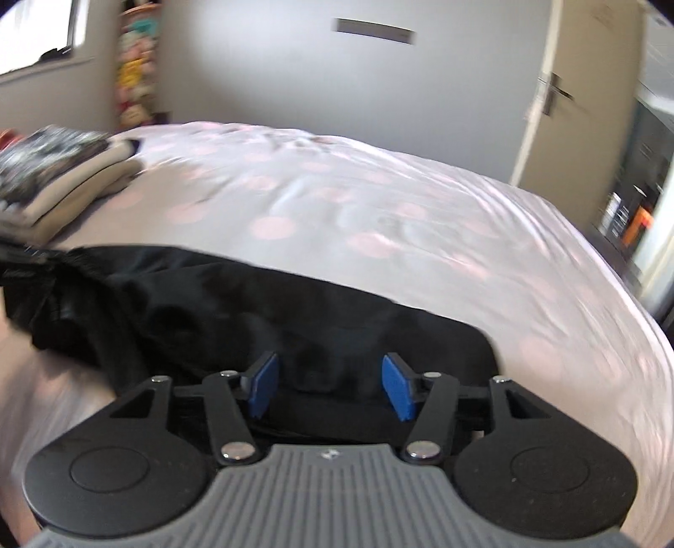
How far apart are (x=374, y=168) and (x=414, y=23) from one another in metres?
1.311

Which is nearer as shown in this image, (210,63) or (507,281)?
(507,281)

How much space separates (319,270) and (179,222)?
24.8 centimetres

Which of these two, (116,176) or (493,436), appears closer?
(493,436)

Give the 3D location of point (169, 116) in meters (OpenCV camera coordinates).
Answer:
(-1.158, -1.185, 1.792)

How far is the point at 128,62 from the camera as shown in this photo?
4.389ft

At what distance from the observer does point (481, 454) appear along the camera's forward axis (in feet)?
0.175

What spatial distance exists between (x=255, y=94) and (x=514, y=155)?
1.645 m

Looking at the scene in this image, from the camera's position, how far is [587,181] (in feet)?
4.885

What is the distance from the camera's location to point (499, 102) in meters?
1.432

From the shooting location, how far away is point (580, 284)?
19.80 inches

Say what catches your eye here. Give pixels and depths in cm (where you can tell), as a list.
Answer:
- black garment (253, 308)
- bed (421, 219): 59.0 cm

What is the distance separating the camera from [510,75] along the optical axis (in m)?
1.317

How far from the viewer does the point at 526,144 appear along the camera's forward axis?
1.461 meters

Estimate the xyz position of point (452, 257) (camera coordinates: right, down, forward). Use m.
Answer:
(0.198, -0.042, 0.493)

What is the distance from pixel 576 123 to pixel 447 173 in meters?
1.287

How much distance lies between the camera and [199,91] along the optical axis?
65.99 inches
